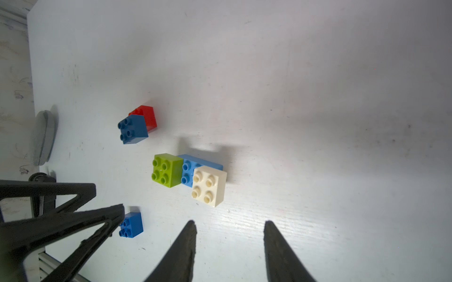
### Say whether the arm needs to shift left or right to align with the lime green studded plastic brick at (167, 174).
Left.

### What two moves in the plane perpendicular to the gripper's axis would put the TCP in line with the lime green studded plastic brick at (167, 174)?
7 cm left / 3 cm down.

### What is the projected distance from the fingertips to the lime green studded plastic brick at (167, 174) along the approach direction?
9 cm.

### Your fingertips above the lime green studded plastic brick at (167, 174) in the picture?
No.

